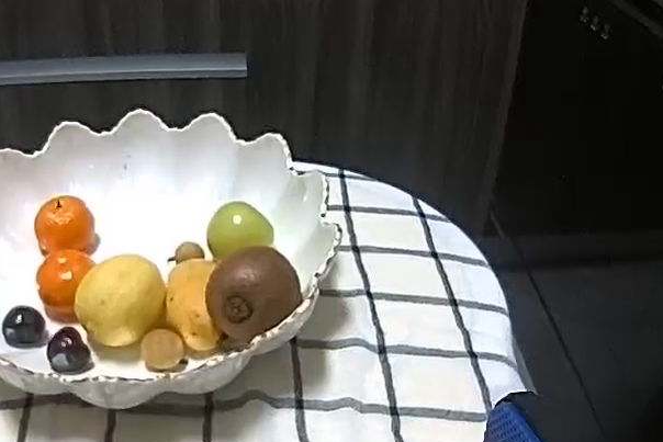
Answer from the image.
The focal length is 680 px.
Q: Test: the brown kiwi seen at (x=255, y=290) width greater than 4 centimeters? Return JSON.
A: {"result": true}
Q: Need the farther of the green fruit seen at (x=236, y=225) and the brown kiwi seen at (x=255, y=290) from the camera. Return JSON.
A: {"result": "green fruit"}
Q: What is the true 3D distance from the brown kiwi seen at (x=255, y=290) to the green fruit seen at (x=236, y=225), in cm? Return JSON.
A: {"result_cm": 10.1}
